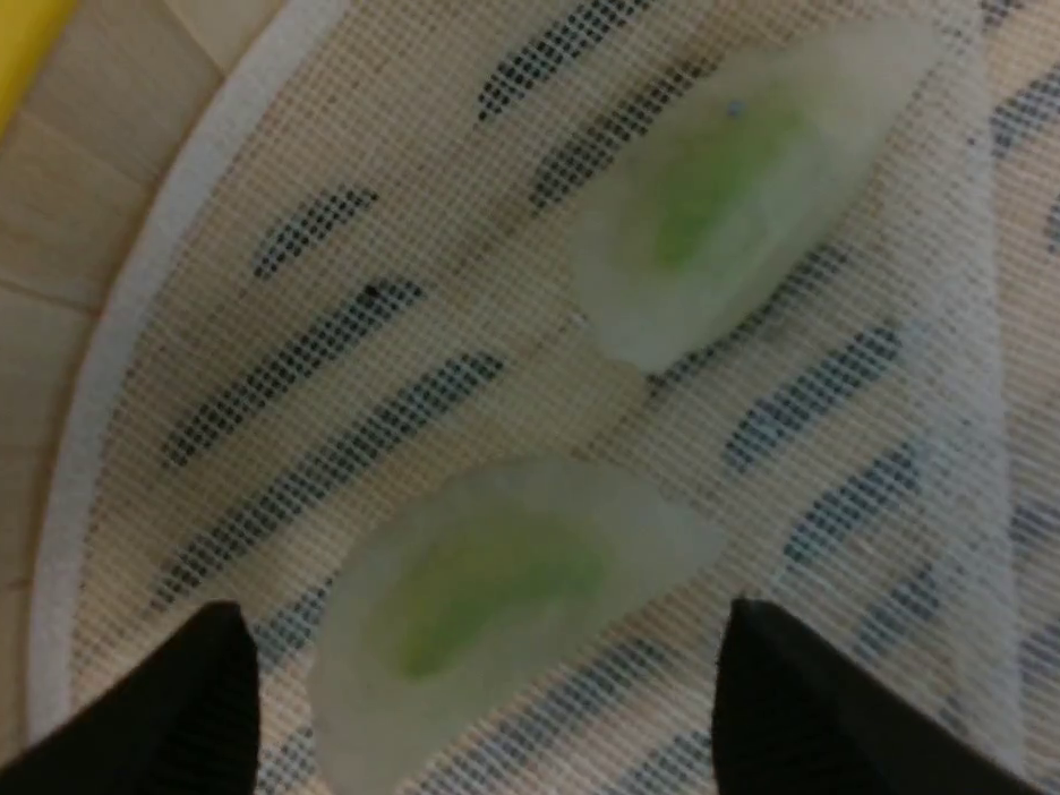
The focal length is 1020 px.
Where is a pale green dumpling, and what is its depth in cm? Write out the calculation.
Pixel: (545, 545)
Endpoints: (413, 504), (537, 675)
Size in pixels = √((537 - 413)² + (675 - 504)²) = 211 px
True size ≈ 2.4 cm
Depth = focal length · true size / size in pixels = 1020 · 2.4 / 211 = 11.6 cm
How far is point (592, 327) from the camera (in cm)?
12.0
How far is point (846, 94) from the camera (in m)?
0.12
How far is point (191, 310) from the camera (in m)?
0.12
